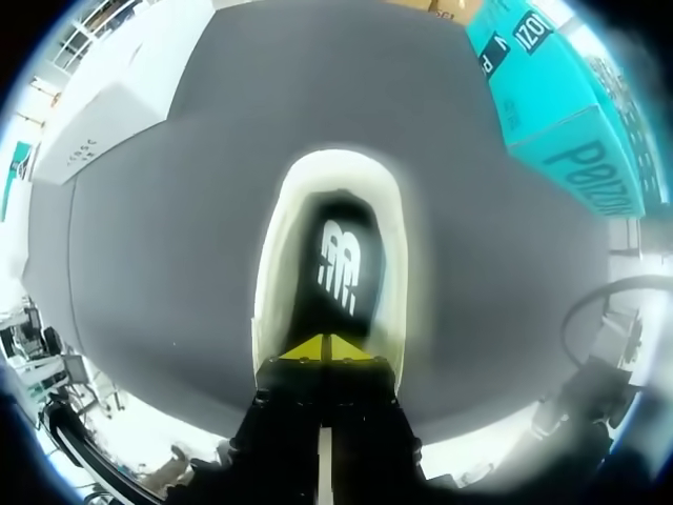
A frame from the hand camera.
Need depth of pixel (x=462, y=356) from the camera.
(A) 35 centimeters
(B) 19 centimeters
(C) 66 centimeters
=> (B)
Need depth of pixel (x=402, y=156) from the camera.
(A) 29 centimeters
(B) 18 centimeters
(C) 46 centimeters
(D) 73 centimeters
=> (B)
Need depth of pixel (x=264, y=80) from the camera.
(A) 26 centimeters
(B) 37 centimeters
(C) 13 centimeters
(D) 18 centimeters
=> (D)
Need depth of pixel (x=315, y=109) from the camera.
(A) 18 centimeters
(B) 38 centimeters
=> (A)
Need depth of pixel (x=496, y=361) from the camera.
(A) 11 centimeters
(B) 19 centimeters
=> (B)
